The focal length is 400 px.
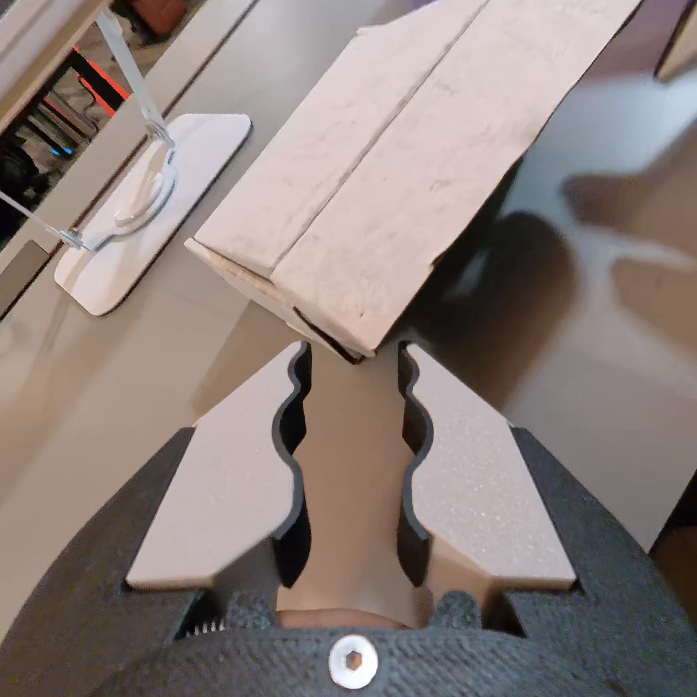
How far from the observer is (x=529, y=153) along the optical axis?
21.4 cm

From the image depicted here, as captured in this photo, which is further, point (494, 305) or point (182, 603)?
point (494, 305)

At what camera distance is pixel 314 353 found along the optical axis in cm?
21.9

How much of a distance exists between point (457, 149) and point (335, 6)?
0.383 metres

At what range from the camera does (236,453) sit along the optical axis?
0.086m

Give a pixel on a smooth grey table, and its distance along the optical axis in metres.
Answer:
(61,426), 0.305 metres

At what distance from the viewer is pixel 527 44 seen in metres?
0.146

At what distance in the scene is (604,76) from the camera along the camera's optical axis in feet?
0.703

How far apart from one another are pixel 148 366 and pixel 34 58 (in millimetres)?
192

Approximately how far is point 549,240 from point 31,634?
0.206 metres

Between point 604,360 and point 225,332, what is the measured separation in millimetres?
210

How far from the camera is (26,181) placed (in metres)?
1.942

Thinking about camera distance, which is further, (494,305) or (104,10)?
(104,10)

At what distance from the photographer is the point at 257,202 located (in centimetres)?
18.8

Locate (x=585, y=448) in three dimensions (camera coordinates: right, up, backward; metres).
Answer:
(0.083, -0.036, -0.136)

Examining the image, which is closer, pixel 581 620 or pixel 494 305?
pixel 581 620

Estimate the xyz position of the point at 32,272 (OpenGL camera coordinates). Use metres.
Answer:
(-0.362, 0.082, -0.490)

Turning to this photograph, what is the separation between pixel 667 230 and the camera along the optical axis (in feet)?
0.524

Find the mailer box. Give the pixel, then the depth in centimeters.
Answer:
(405,160), 14.6 centimeters
